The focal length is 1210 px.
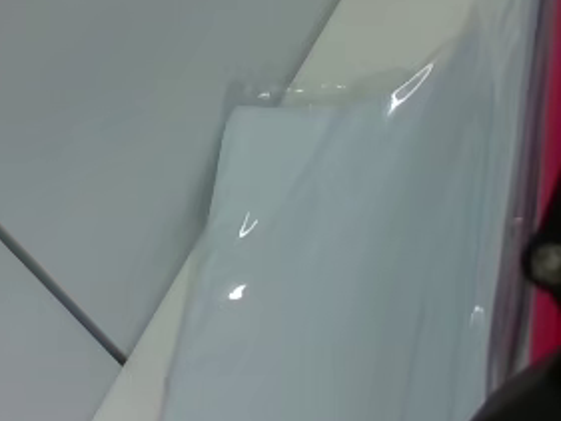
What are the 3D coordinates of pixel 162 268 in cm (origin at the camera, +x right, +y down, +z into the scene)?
(-4.2, 2.1, 43.0)

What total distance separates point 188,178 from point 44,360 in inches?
3.46

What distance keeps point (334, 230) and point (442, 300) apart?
0.181ft

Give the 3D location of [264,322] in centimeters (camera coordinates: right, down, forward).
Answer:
(-0.5, 3.7, 39.9)

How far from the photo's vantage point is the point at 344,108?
0.449 metres

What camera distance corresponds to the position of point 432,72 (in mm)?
439

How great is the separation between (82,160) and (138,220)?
3.5 centimetres

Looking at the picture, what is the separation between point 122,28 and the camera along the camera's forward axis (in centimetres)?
40.5

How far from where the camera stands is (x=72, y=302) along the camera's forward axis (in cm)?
39.7

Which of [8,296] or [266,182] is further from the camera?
[266,182]

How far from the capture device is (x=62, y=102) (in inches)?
15.22

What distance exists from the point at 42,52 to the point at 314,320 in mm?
121

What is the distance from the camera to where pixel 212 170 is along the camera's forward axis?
0.447 metres

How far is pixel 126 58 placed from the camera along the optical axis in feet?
1.337

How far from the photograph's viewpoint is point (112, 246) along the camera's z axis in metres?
0.409

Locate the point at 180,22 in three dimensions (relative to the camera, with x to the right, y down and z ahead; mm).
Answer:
(-35, -66, 426)

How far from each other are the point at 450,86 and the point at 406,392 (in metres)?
0.123

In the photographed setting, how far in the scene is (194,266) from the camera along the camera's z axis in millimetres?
435

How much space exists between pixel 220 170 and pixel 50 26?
9.7 cm
